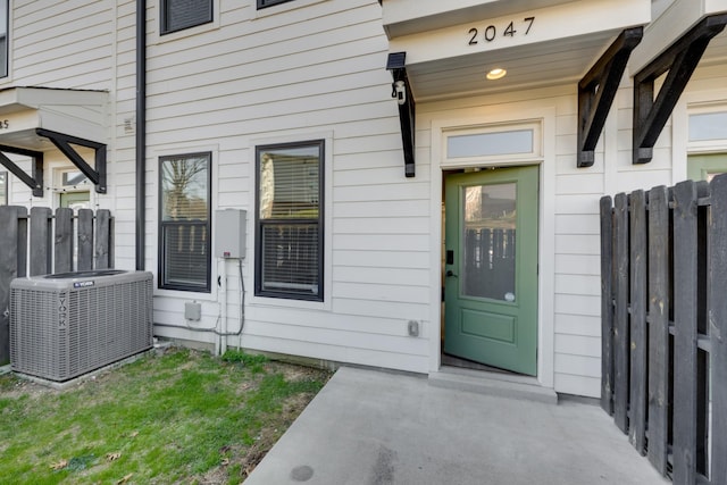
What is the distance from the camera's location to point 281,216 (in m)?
3.49

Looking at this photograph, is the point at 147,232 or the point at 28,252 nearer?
the point at 28,252

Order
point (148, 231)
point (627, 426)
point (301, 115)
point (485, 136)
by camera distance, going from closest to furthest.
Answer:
point (627, 426), point (485, 136), point (301, 115), point (148, 231)

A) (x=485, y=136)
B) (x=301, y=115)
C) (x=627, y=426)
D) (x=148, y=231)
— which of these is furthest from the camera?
(x=148, y=231)

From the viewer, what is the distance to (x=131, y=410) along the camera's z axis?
2.50m

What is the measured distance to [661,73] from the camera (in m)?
2.26

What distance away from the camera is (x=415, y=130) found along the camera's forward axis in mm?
2918

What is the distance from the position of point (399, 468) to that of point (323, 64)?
11.4 ft

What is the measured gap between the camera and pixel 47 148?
4508 mm

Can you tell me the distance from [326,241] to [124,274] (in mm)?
2293

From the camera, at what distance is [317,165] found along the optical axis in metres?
3.32

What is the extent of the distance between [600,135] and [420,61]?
1.54m

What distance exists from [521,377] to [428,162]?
2042 mm

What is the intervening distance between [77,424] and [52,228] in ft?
7.58

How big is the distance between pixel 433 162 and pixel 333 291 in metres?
1.57

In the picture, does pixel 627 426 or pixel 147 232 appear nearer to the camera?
pixel 627 426

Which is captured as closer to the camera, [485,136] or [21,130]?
[485,136]

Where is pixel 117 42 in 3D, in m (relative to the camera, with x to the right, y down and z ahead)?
(-3.20, -2.60, 4.14)

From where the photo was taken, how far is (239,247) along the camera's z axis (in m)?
3.48

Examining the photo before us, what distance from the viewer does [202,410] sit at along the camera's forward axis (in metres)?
2.49

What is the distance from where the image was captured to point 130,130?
161 inches

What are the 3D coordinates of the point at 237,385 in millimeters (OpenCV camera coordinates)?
(-1151, 1313, 2918)

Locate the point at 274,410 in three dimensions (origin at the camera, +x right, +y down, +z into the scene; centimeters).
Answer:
(-70, 132, 249)
